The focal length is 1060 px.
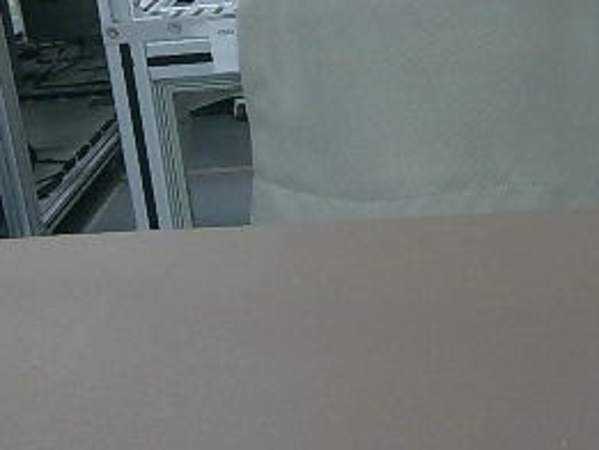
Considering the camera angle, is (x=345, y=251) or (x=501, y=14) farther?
(x=501, y=14)

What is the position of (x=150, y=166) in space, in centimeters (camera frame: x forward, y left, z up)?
(105.7, 14.7, 5.8)

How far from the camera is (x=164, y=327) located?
357mm

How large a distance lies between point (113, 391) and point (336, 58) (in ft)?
2.25

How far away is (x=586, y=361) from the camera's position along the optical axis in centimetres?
30.8

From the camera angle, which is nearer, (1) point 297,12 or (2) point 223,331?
(2) point 223,331

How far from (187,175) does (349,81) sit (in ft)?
0.70

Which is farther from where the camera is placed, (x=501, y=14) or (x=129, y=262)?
(x=501, y=14)

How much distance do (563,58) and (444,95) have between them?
114mm

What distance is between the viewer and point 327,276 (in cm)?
37.7

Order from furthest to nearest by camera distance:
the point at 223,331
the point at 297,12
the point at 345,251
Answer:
the point at 297,12 → the point at 345,251 → the point at 223,331

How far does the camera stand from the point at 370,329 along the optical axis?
0.34 m

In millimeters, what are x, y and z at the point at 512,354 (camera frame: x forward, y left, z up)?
(317, -63, -38)

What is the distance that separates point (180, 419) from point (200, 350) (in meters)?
0.04

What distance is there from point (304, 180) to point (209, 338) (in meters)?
0.68

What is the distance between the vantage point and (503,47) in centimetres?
96.8

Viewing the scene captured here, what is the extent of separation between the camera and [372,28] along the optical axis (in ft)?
3.17

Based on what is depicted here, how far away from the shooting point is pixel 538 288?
1.157ft

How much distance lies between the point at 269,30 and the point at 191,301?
630 mm

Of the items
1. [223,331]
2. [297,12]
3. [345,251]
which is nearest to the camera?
[223,331]

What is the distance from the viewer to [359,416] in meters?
0.30

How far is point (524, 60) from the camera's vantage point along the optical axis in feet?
3.19

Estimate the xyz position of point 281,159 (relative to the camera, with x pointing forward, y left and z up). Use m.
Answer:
(1.020, 0.017, 0.063)
